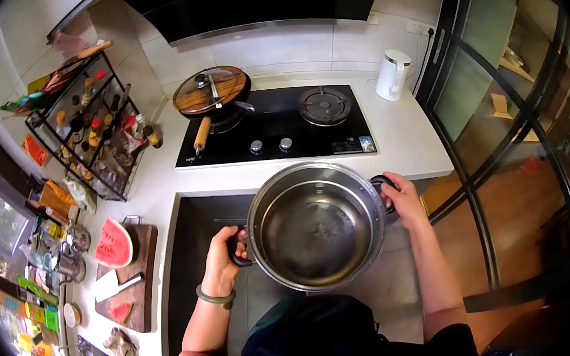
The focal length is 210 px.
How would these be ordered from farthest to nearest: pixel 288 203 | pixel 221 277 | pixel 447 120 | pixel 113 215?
pixel 447 120
pixel 113 215
pixel 288 203
pixel 221 277

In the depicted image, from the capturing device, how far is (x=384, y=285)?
44.89 inches

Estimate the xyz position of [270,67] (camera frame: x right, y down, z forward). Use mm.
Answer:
(-72, -566, 992)

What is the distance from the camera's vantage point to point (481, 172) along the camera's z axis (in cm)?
70.0

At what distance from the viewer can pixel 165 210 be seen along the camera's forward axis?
681 mm

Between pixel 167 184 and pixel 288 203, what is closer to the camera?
pixel 288 203

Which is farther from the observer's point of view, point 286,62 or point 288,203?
point 286,62

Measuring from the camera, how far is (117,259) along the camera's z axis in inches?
19.12

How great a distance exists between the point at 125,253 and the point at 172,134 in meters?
0.592

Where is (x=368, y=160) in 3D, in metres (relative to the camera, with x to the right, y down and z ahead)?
(0.306, -0.061, 0.736)

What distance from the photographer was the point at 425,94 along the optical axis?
3.320ft

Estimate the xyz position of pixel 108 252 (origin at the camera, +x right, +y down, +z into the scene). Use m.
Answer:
(-0.571, 0.253, 0.480)

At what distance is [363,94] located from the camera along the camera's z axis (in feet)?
3.091

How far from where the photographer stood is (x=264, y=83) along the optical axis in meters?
1.045

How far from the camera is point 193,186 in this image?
0.737 metres

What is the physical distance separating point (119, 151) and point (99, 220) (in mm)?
318

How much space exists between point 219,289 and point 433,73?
1348mm

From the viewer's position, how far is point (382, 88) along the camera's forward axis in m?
0.886

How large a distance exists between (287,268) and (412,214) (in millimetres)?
298

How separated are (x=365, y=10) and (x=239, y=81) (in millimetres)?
630

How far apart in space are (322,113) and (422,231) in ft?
2.063

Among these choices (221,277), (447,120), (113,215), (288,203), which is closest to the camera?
(221,277)
